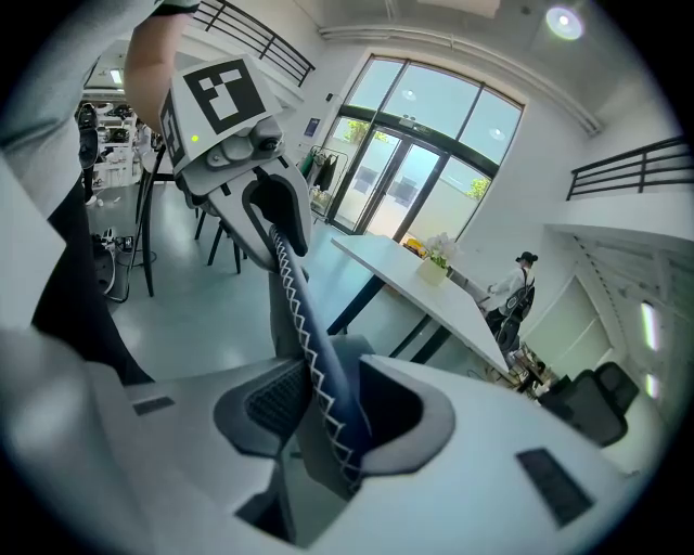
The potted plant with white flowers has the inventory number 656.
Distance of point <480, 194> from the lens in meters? 2.27
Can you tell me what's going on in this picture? A gripper and a second device with a black-and-white marker hold a long dark item with a zigzag pattern between them, in a bright room with tables, chairs and large glass doors.
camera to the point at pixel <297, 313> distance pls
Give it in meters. 0.10
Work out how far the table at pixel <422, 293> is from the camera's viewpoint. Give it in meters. 0.48
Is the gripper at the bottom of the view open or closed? It is closed around the item it's holding.
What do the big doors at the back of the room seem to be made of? Glass with dark frames
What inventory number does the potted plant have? 656
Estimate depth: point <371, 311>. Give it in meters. 1.70
